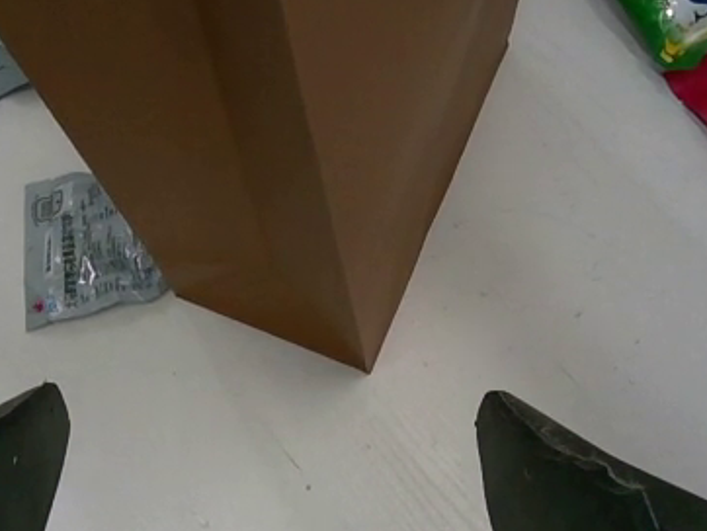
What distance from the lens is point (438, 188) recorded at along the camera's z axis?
1.283 ft

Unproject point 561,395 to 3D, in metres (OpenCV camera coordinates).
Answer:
(0.101, 0.063, 0.375)

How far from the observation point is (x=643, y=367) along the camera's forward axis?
37.9 centimetres

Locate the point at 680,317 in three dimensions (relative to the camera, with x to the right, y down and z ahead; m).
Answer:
(0.162, 0.026, 0.388)

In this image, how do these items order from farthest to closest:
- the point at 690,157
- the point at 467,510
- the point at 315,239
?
the point at 690,157 > the point at 467,510 > the point at 315,239

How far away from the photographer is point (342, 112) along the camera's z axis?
0.691ft

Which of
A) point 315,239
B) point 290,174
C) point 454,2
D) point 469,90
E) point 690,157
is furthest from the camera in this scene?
point 690,157

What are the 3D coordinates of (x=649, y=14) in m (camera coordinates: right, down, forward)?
(0.158, -0.134, 0.429)

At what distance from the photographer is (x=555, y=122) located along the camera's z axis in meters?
0.434

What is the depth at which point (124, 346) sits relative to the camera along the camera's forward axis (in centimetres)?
39.4

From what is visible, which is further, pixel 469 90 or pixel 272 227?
pixel 469 90

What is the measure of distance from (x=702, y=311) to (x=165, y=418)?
27.4cm

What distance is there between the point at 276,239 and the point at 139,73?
0.081m

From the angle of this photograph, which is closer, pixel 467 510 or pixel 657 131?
pixel 467 510

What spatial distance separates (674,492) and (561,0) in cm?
41.9

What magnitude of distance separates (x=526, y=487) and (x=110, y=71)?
0.525ft

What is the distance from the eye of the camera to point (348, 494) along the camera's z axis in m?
0.360

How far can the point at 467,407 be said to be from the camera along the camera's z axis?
37.5cm

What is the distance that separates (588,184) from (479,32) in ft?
0.370

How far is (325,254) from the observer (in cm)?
26.1

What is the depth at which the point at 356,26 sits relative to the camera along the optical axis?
196mm

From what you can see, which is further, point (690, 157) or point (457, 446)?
point (690, 157)

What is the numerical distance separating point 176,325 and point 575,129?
0.240 meters
